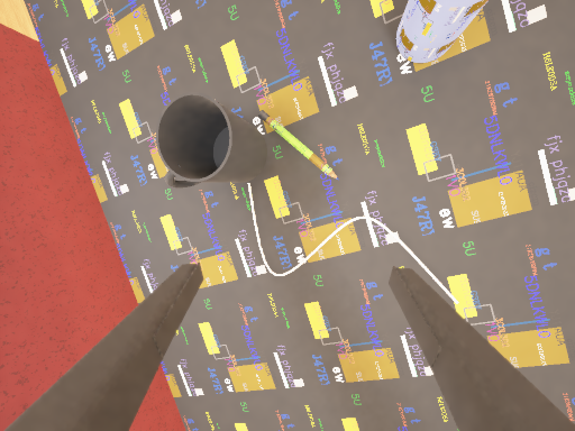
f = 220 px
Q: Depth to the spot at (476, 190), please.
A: 0.276 m
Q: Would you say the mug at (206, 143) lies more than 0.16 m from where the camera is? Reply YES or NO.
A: YES
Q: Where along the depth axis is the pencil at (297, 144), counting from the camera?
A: 0.308 m
